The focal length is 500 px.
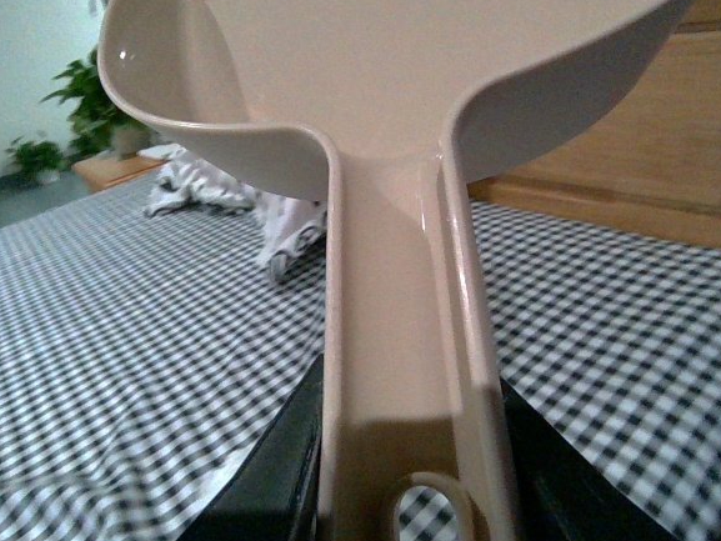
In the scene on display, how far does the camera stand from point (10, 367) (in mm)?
670

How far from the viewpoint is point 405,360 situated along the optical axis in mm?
88

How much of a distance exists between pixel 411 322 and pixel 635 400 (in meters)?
0.430

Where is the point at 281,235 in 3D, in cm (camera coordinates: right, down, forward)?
(-11.7, -5.2, 74.3)

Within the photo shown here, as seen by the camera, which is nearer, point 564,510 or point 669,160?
point 564,510

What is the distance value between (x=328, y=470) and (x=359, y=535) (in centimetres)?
1.1

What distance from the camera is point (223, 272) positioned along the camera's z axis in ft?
2.636

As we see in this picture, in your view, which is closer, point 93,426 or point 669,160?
point 93,426

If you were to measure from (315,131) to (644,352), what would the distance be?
1.597 ft

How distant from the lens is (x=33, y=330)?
75.0cm

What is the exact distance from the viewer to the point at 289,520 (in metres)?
0.062

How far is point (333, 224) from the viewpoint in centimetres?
10.0

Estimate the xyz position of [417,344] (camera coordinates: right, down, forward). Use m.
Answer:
(0.010, 0.013, 0.091)

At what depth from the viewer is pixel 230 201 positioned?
1027mm

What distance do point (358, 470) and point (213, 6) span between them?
23.5 cm

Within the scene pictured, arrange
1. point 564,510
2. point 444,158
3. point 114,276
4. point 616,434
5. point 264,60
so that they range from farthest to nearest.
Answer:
1. point 114,276
2. point 616,434
3. point 264,60
4. point 444,158
5. point 564,510

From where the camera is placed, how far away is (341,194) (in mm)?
105

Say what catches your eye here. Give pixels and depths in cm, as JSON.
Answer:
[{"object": "beige dustpan", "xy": [394, 110], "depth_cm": 18.6}]
